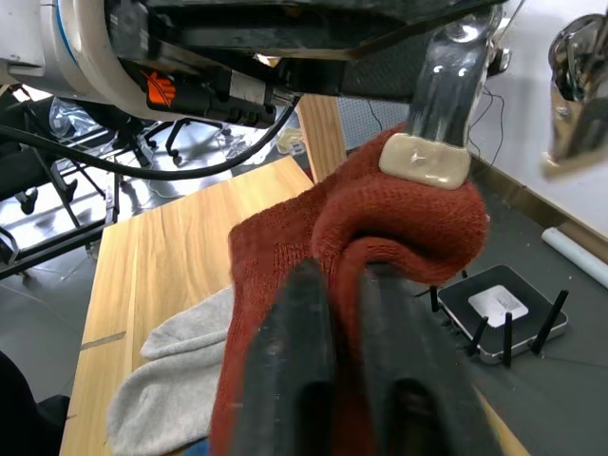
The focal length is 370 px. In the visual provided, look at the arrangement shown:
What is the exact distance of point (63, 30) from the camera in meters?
0.120

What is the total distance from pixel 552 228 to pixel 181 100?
129.8cm

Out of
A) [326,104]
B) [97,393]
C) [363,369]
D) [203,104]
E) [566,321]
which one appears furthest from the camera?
[566,321]

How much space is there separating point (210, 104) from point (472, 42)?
0.079 m

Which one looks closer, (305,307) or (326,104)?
(305,307)

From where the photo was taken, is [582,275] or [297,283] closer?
[297,283]

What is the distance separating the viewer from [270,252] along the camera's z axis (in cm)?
12.1

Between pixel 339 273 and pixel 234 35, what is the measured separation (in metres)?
0.064

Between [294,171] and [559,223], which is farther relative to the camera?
[559,223]

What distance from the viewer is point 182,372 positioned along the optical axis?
0.306 meters

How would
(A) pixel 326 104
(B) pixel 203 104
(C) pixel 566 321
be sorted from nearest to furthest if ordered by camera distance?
(B) pixel 203 104
(A) pixel 326 104
(C) pixel 566 321

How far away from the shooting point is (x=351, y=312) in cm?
7.8

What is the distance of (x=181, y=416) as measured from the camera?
0.276 meters

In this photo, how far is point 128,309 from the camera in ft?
1.318

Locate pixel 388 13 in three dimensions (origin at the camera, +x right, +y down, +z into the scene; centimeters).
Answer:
(1.6, -4.1, 7.1)

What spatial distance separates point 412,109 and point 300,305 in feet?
0.181

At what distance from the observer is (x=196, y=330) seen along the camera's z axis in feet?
1.107

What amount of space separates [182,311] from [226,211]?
175 mm

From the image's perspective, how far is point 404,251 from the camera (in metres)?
0.085

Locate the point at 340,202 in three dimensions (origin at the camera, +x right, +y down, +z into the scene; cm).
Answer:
(0.9, -0.6, 9.0)

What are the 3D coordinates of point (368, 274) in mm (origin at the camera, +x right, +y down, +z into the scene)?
(13, 10, 78)

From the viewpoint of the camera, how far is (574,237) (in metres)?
1.096

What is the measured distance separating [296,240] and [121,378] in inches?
11.86
